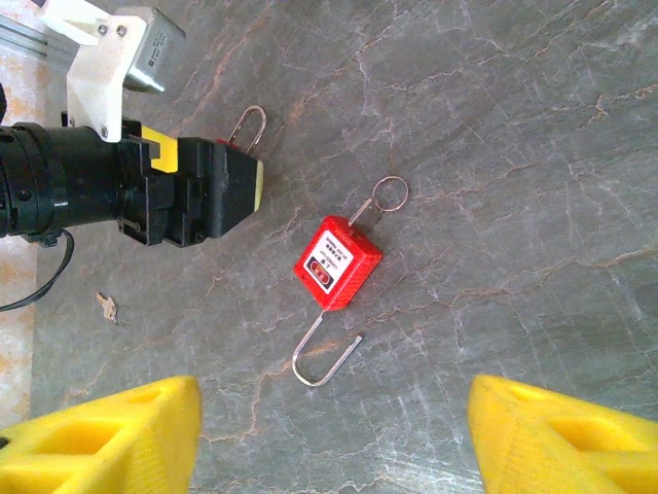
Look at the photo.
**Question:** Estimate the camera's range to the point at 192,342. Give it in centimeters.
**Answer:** 35.3 cm

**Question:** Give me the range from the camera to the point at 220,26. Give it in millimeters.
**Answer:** 363 mm

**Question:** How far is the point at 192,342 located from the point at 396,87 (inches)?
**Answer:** 10.5 in

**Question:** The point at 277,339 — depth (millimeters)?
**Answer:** 291 mm

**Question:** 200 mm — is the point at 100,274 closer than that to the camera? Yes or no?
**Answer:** no

